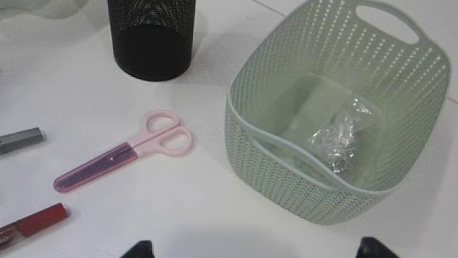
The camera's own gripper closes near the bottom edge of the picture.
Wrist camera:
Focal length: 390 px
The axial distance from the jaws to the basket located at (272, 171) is 172 mm.
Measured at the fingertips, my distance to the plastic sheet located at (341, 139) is 251 mm.
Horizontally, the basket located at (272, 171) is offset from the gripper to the right.
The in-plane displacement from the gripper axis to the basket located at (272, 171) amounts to 18 mm right and 54 mm down.
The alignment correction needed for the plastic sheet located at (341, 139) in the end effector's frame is 84 mm right and 51 mm down.
